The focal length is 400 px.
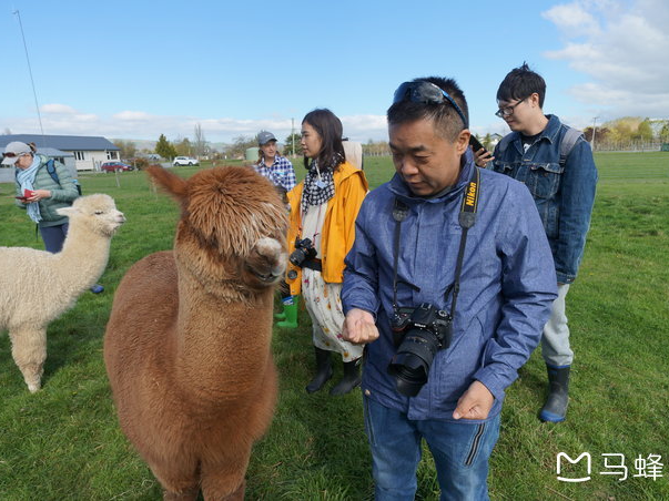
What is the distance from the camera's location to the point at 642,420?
333cm

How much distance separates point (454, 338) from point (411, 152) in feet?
2.45

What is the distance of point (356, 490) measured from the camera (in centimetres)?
275

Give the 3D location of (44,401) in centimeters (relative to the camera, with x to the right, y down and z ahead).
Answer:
(-280, 146, 383)

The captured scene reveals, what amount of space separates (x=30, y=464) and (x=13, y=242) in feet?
31.9

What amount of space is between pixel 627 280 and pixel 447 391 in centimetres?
654

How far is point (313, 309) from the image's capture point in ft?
11.9

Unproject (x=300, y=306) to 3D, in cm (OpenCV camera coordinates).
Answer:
(-53, 86, 615)

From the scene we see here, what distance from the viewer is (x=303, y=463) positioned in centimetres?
304

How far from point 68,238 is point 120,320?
2232 millimetres

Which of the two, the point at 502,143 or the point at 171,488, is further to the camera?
the point at 502,143

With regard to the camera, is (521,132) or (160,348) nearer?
(160,348)

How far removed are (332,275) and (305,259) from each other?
0.28 m

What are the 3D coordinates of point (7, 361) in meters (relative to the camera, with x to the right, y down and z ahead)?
(-3.82, 1.30, 4.63)

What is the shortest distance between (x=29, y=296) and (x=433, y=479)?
4032mm

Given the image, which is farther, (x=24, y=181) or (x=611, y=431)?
(x=24, y=181)

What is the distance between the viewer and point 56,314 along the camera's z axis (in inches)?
161

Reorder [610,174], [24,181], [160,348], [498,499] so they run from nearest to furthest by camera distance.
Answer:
[160,348], [498,499], [24,181], [610,174]

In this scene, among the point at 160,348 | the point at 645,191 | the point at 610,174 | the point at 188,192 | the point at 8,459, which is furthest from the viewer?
the point at 610,174

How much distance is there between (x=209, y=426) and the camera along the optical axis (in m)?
1.85

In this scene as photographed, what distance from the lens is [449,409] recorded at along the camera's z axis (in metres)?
1.63

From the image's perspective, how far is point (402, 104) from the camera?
1518mm

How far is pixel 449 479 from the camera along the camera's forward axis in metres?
1.74
